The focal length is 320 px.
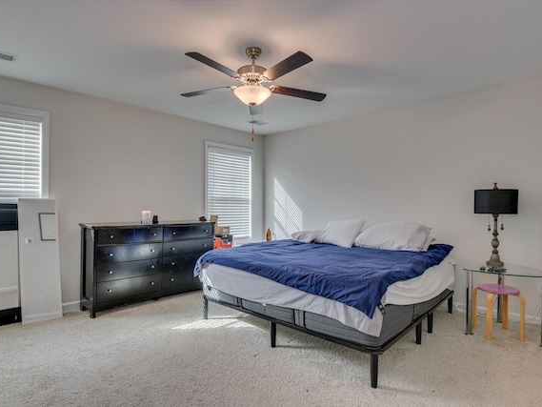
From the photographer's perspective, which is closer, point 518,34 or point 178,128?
point 518,34

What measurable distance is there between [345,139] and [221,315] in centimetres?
313

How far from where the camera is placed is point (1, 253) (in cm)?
345

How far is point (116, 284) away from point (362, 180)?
11.7 ft

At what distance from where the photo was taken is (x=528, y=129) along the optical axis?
3.35 m

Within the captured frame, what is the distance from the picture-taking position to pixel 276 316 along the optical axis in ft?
8.90

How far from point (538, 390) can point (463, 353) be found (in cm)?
57

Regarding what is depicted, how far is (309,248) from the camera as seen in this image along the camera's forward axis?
381 centimetres

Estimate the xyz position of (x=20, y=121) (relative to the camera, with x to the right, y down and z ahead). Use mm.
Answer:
(-2786, -911, 3601)

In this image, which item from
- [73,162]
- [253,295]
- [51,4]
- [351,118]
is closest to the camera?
[51,4]

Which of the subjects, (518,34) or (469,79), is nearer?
(518,34)

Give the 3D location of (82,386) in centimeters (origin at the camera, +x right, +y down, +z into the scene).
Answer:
(-129, 125, 221)

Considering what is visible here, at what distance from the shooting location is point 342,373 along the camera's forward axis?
7.72ft

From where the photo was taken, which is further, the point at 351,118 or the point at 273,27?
the point at 351,118

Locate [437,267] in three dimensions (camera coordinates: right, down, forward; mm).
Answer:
(1644, 629, 3115)

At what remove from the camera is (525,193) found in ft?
11.0

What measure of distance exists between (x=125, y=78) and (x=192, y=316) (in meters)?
2.70

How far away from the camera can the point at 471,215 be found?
3.73m

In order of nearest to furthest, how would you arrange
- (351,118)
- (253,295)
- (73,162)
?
1. (253,295)
2. (73,162)
3. (351,118)

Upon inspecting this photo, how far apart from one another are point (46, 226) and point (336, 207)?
384cm

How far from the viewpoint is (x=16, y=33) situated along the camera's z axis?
258cm

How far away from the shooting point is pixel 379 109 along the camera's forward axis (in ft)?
14.6

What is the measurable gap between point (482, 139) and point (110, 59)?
13.3ft
